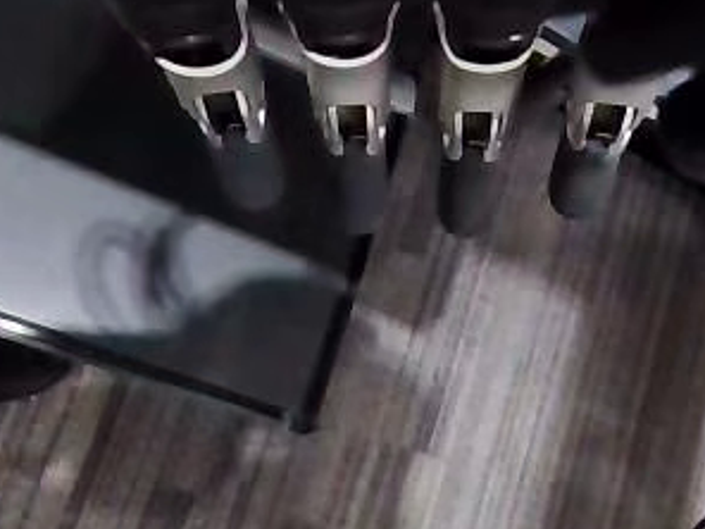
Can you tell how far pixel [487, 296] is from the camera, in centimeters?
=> 68.1
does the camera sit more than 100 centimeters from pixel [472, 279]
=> No.
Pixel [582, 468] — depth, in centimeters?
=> 67.0
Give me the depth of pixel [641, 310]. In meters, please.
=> 0.722
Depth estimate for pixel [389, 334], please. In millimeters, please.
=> 650
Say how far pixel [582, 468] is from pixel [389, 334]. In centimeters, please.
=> 23.5
